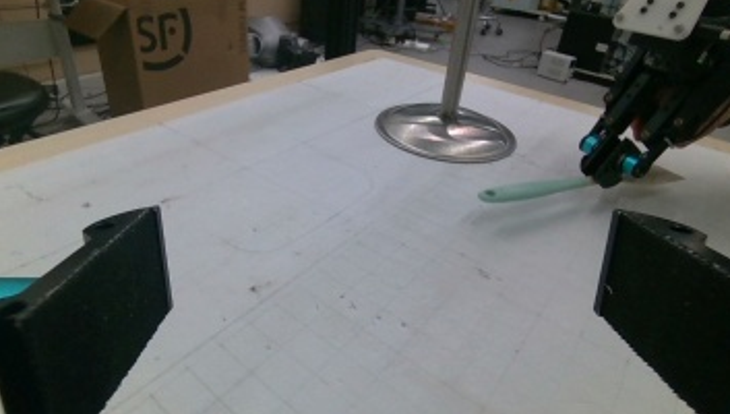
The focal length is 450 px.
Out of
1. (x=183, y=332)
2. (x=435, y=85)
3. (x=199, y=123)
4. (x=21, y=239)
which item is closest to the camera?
(x=183, y=332)

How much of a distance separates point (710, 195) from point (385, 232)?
0.34 meters

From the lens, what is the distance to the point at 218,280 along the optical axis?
10.65 inches

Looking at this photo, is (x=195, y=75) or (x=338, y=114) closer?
(x=338, y=114)

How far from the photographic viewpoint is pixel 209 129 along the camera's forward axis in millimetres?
457

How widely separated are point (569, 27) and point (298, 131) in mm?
3410

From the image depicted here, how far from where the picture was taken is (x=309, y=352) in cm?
23.3

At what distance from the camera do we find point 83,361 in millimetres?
63

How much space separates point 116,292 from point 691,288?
0.09 metres

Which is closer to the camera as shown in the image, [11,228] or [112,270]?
[112,270]

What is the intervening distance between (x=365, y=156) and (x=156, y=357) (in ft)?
0.90

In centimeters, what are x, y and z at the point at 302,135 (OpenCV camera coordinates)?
(-6.6, -7.5, 46.8)

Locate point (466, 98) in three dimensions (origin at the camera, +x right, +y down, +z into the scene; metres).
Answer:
(0.140, -0.151, 0.632)

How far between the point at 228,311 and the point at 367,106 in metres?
0.37

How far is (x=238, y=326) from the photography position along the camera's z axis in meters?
0.24

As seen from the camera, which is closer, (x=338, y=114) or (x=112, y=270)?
(x=112, y=270)

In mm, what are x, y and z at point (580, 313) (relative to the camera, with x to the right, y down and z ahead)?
(131, 65, 284)

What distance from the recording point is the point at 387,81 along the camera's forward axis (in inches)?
26.07

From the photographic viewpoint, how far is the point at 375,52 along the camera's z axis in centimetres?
81.6

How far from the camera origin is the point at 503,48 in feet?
12.41

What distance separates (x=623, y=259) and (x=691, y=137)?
1.134 ft

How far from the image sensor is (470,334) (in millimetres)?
258

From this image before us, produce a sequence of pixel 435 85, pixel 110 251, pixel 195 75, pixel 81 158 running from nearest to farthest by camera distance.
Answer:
pixel 110 251, pixel 81 158, pixel 435 85, pixel 195 75
